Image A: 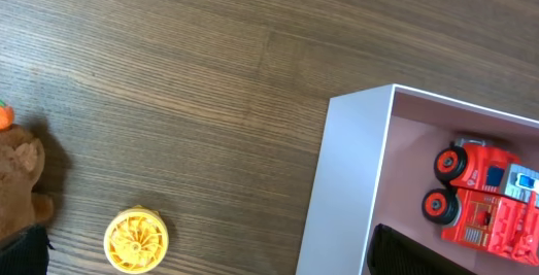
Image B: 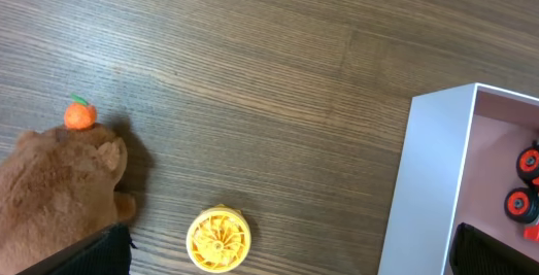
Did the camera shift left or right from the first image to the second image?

left

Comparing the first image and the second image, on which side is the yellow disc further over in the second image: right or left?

right

